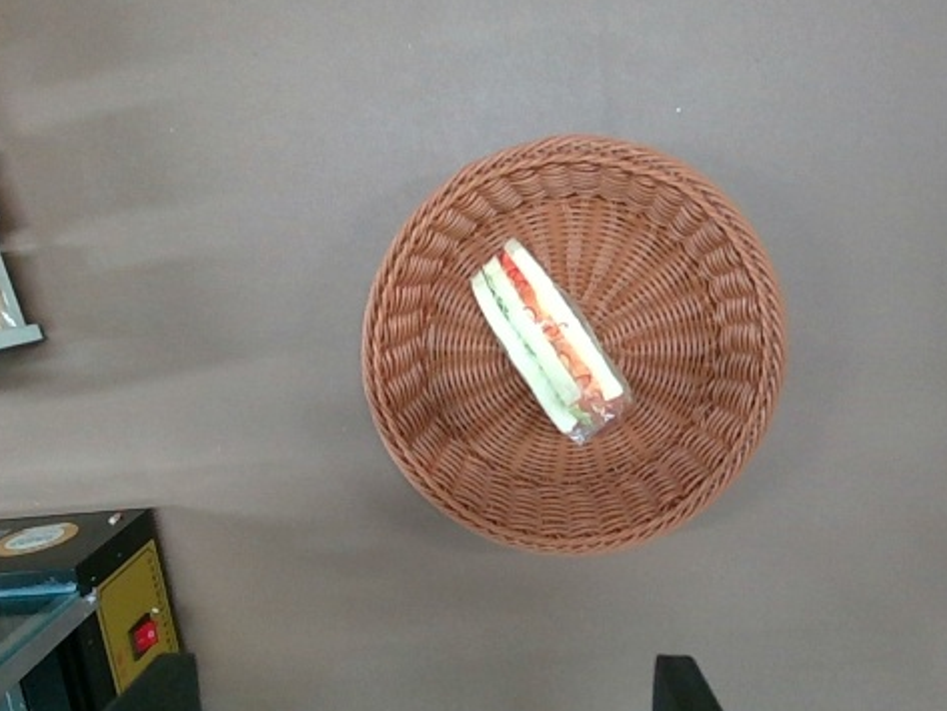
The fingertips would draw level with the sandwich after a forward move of 35 cm.
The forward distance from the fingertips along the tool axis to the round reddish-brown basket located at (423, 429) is 43 cm.
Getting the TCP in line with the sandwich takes 5 cm to the right and 5 cm up.
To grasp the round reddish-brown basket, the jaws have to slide left.
